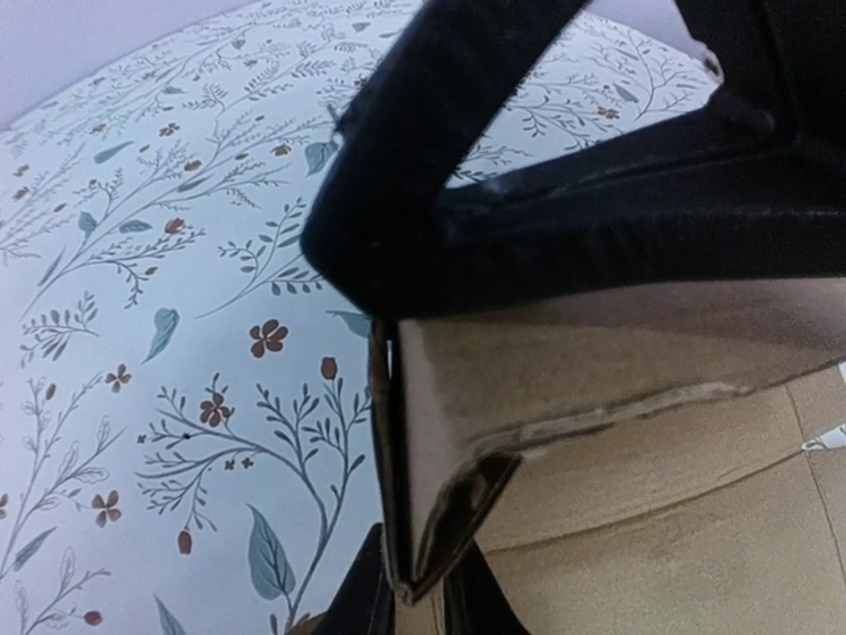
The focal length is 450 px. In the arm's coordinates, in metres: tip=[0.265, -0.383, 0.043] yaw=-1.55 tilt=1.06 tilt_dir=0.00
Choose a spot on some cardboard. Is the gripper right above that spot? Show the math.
Cardboard: pixel (492, 409)
Going straight down, the gripper lands at: (420, 544)
Error right in the picture ≈ 0.004 m
Error up in the picture ≈ 0.008 m
Picture right, in the arm's axes = (cos(yaw), sin(yaw)) = (cos(-1.55), sin(-1.55)) = (0.021, -1.000)
Picture up, in the arm's axes = (-sin(yaw), cos(yaw)) = (1.000, 0.021)
Move = error right · picture right + error up · picture up = 0.004 · (0.021, -1.000) + 0.008 · (1.000, 0.021) = (0.008, -0.004) m
Target = tip + move = (0.265, -0.383) + (0.008, -0.004) = (0.273, -0.387) m
Distance to move = √(0.008² + (-0.004)²) = 0.009 m
Lined up (within 0.02 m)? 0.009 < 0.02, so yes
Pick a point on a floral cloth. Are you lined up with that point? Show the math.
Floral cloth: pixel (189, 482)
Going straight down, the gripper lands at: (420, 544)
Error right in the picture ≈ -0.080 m
Error up in the picture ≈ 0.019 m
Picture right, in the arm's axes = (cos(yaw), sin(yaw)) = (cos(-1.55), sin(-1.55)) = (0.021, -1.000)
Picture up, in the arm's axes = (-sin(yaw), cos(yaw)) = (1.000, 0.021)
Move = error right · picture right + error up · picture up = -0.080 · (0.021, -1.000) + 0.019 · (1.000, 0.021) = (0.017, 0.080) m
Target = tip + move = (0.265, -0.383) + (0.017, 0.080) = (0.282, -0.303) m
Distance to move = √(0.017² + 0.080²) = 0.082 m
Lined up (within 0.02 m)? 0.082 ≥ 0.02, so no
